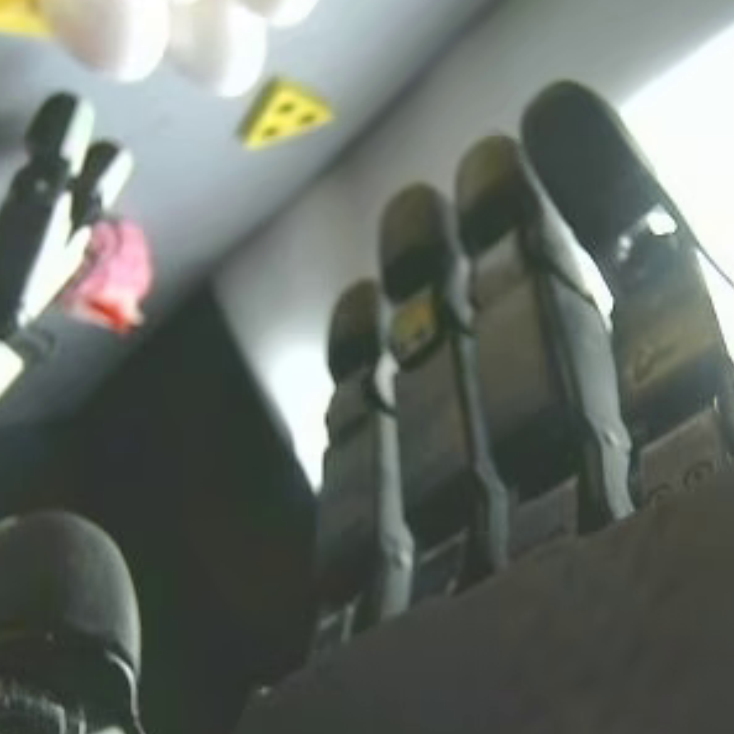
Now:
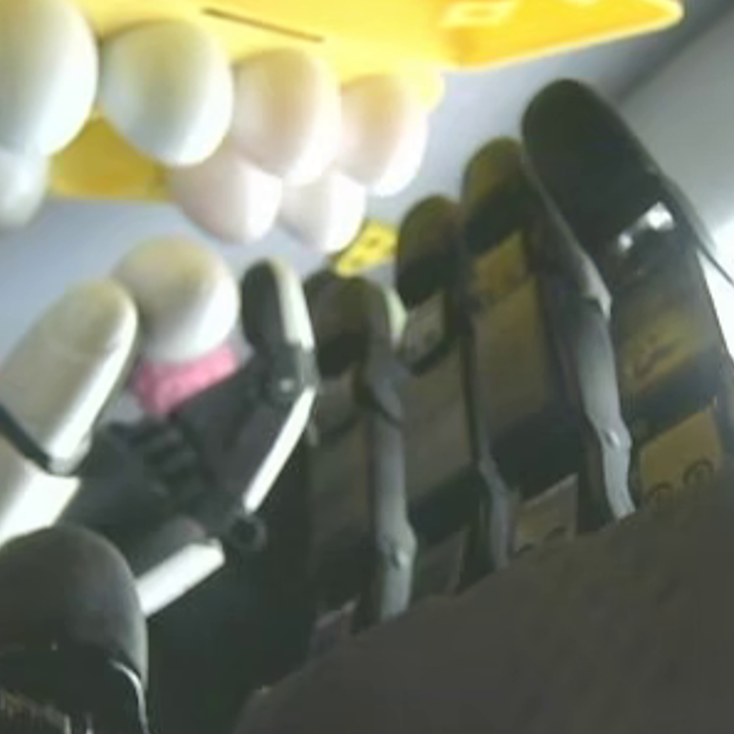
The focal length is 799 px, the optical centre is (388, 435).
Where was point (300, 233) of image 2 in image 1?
[192, 73]
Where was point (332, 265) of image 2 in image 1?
[243, 134]
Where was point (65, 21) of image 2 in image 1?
out of view
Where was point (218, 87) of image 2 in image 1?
out of view
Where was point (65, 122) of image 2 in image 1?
out of view
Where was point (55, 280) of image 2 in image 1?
out of view
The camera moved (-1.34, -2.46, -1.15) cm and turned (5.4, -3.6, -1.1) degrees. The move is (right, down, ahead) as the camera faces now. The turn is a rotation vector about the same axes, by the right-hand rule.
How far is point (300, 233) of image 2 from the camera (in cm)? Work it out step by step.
Same point in image 1: (192, 73)
Lens distortion: small
With the camera's turn undone = (192, 73) rotated by (-5.4, 3.6, 1.1) degrees = (257, 161)
Parallax in y = 161 - 233 = -72 px
Pixels from centre = 161 - 435 = -274 px
Depth = (focal length · move down - pixels from centre · move ahead) / parallax = (799 · (-2.46) - (-274) · (-1.15)) / (-72) = (-1965.54 - 315.1) / (-72) = -2280.64 / (-72) = 31.7 cm
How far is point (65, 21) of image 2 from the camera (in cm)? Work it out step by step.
Same point in image 1: out of view, so can't triangulate
Estimated depth ≈ 19.9 cm
